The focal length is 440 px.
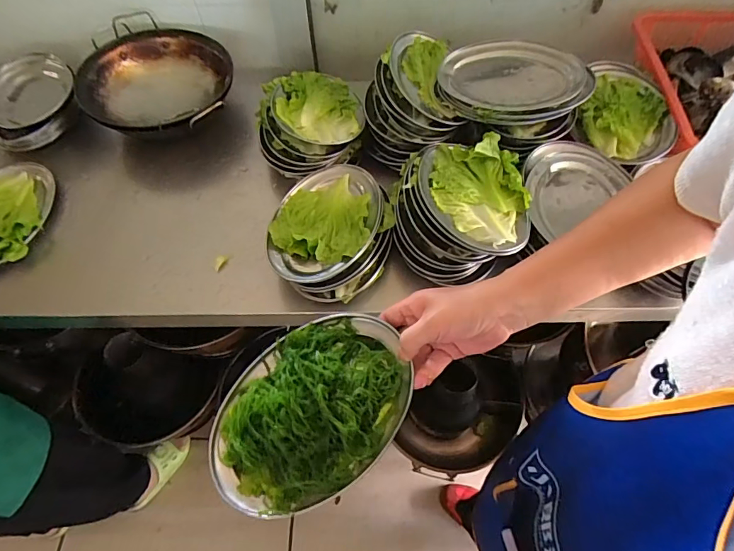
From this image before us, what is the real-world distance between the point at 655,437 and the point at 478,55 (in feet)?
2.116

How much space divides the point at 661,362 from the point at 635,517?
0.097 meters

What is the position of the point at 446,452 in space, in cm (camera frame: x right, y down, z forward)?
(18.7, 41.3, 103.9)

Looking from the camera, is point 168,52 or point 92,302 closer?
point 92,302

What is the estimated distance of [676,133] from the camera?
2.125 ft

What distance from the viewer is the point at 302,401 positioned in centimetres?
40.3

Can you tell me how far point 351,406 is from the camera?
409mm

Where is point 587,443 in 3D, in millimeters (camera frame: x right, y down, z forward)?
(163, 124, 328)

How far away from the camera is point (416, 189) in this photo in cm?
60.4

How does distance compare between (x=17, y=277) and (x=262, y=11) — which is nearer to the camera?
(x=17, y=277)

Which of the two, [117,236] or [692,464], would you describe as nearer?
[692,464]

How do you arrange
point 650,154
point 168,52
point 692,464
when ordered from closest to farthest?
1. point 692,464
2. point 650,154
3. point 168,52

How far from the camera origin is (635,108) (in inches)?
27.37

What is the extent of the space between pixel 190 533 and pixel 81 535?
0.281 meters

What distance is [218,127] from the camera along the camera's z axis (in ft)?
2.459

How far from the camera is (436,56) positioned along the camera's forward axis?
2.550 ft

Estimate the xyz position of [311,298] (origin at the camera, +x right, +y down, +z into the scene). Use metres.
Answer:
(-0.075, 0.031, 0.598)

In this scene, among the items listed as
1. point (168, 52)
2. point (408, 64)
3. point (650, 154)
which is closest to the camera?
point (650, 154)

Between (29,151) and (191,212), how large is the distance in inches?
11.94

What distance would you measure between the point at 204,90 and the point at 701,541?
880 millimetres

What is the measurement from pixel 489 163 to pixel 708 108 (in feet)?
1.144

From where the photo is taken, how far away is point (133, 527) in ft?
3.826

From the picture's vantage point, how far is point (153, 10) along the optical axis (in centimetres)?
79.7
